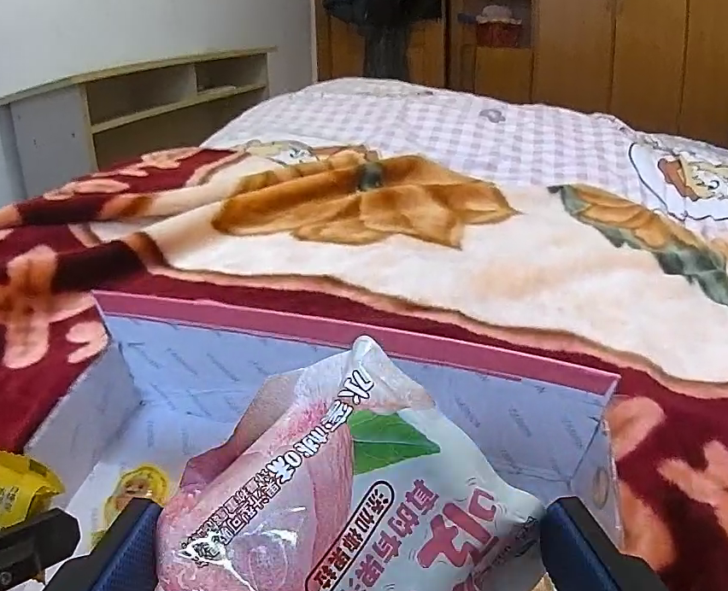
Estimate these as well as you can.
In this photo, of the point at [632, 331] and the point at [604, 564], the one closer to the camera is the point at [604, 564].
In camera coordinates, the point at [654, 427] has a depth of 11.2 inches.
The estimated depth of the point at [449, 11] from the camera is 114.7 inches.
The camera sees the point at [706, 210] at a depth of 27.2 inches.
